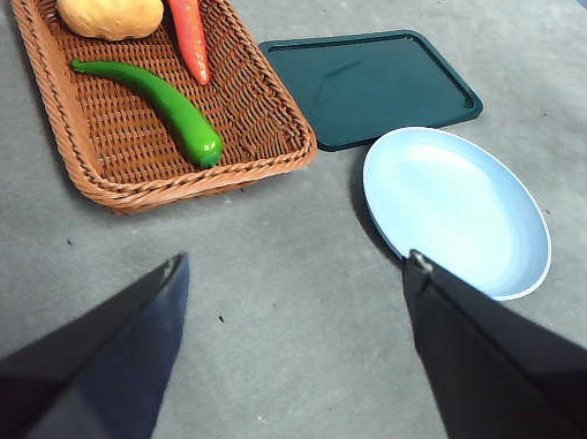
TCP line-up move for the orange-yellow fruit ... 16.9 centimetres left / 4.2 centimetres up.
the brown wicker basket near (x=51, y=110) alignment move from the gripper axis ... 17.2 centimetres left / 2.2 centimetres down.
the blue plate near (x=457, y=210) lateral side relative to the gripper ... Right.
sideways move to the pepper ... 11.9 centimetres left.
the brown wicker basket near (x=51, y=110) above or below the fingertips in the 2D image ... Above.
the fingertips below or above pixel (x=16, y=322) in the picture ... Above.
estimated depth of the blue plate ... 53.4 centimetres.
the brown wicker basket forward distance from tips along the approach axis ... 24.3 centimetres.
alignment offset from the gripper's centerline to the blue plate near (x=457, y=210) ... 16.2 centimetres right / 16.0 centimetres down.
